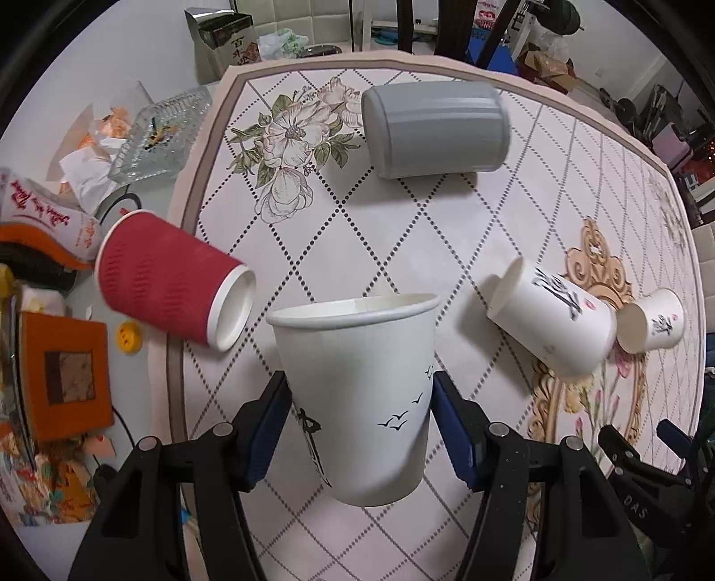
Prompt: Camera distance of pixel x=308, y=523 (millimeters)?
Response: 181 mm

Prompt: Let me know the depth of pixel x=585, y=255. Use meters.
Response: 0.215 m

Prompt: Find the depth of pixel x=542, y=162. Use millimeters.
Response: 231 mm

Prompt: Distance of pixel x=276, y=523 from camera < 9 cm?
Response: No

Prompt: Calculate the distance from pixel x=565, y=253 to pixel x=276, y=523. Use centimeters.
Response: 37.5 cm

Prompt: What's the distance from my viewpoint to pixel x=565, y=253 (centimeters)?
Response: 21.5 cm

